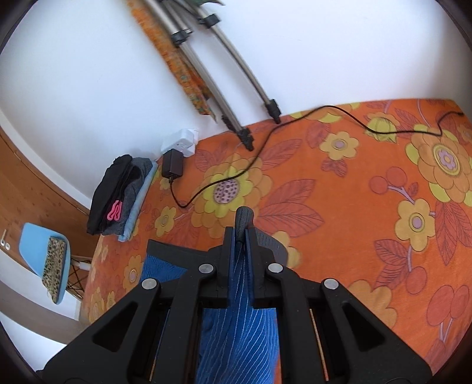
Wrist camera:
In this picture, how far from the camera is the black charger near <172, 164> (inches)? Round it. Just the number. 16
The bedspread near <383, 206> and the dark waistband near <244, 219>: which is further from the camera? bedspread
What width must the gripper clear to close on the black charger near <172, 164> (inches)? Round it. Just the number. 2
